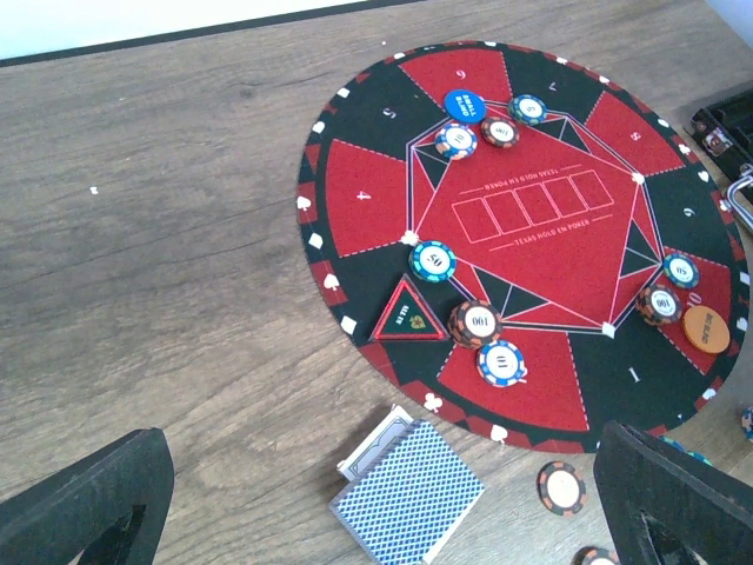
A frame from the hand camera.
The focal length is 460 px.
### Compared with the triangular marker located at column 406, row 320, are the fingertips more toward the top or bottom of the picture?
bottom

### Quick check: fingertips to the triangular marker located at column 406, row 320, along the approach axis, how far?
28 cm

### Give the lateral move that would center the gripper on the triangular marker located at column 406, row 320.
2 cm right

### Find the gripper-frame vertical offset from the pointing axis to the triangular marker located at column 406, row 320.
12 cm down

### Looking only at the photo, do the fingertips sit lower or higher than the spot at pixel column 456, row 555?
higher

